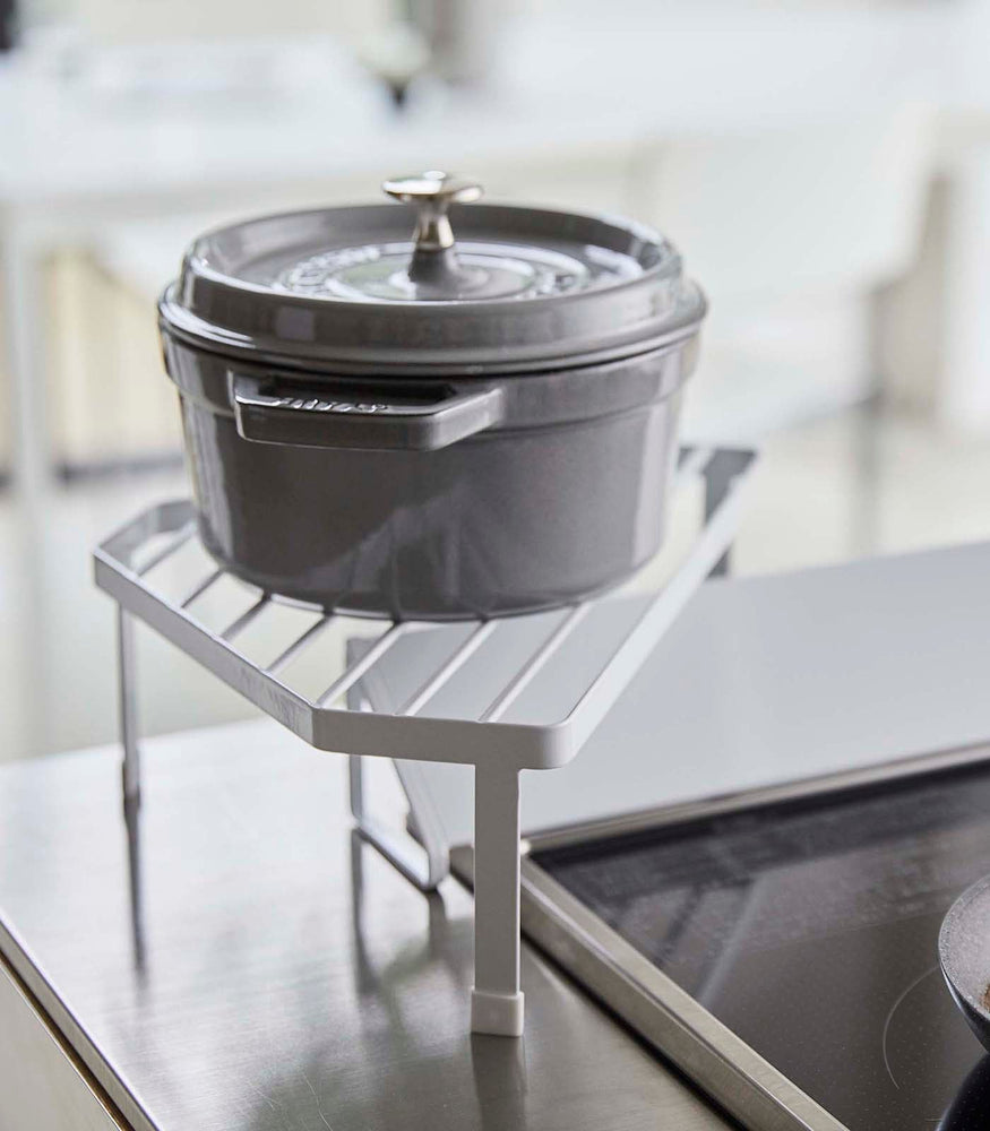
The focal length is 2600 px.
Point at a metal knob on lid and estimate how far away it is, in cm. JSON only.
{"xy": [435, 229], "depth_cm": 112.5}
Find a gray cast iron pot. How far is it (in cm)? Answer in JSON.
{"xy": [431, 409], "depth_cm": 101.9}
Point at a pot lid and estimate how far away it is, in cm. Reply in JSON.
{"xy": [431, 284], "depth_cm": 111.6}
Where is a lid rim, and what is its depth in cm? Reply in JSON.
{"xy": [425, 362], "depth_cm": 104.3}
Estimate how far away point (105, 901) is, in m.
1.185
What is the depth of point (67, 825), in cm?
125.6
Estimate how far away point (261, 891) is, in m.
1.198
